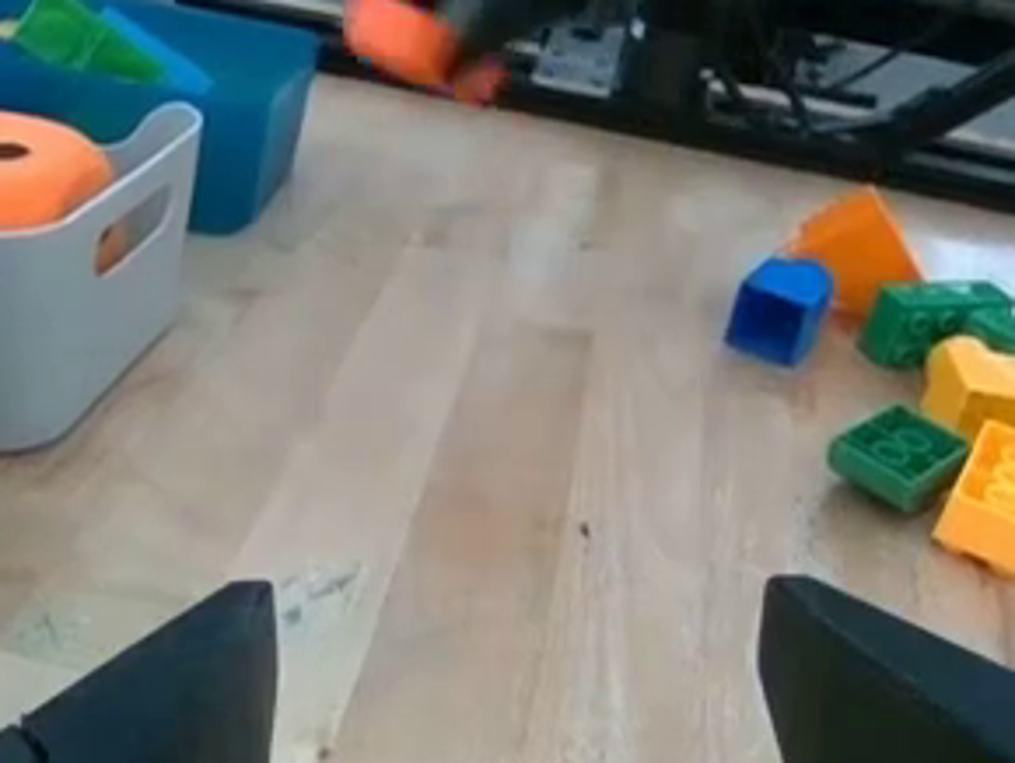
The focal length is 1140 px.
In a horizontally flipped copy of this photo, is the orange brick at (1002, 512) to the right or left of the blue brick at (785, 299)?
left
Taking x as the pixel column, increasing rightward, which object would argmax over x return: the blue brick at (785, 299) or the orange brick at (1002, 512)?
the orange brick
